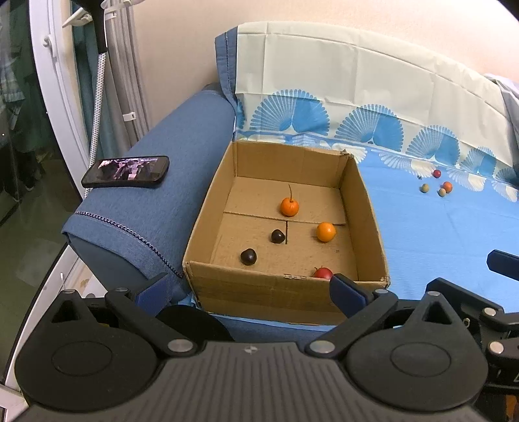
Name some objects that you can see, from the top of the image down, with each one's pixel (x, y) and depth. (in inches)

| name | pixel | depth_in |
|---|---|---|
| grey curtain | [123, 49] | 27.3 |
| black smartphone | [147, 171] | 14.6 |
| small orange fruit | [289, 207] | 19.3 |
| cardboard box | [271, 215] | 20.0 |
| small orange fruit | [326, 231] | 17.4 |
| dark round fruit | [277, 236] | 17.7 |
| blue sofa armrest | [126, 236] | 11.8 |
| dark round fruit | [248, 256] | 16.1 |
| small red fruit | [323, 272] | 14.9 |

